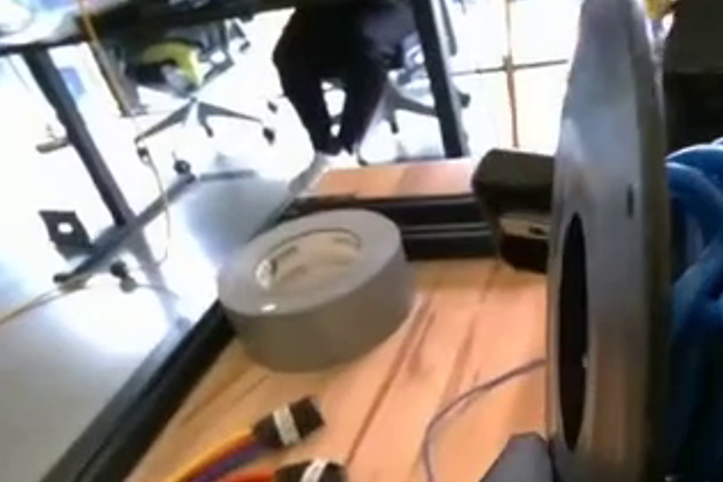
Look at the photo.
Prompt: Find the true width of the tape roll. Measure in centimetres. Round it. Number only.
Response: 13

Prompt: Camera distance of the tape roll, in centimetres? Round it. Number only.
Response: 50

